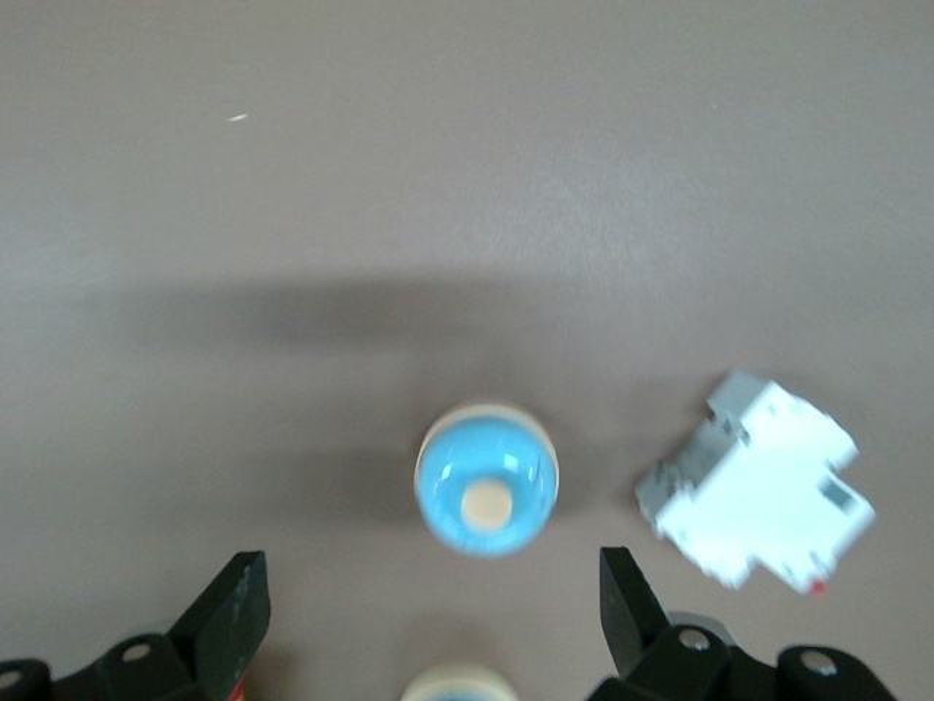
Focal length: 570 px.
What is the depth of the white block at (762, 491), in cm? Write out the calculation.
True span ~ 7.8 cm
Edges: (701, 569), (825, 413)
Apparent span = sqrt((825 - 701)**2 + (569 - 413)**2) = 199 px
Distance from the camera = focal length * true span / apparent span = 570 * 7.8 / 199 = 22.3 cm
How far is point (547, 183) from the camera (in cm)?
24.1
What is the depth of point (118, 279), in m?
0.25
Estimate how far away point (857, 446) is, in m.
0.25
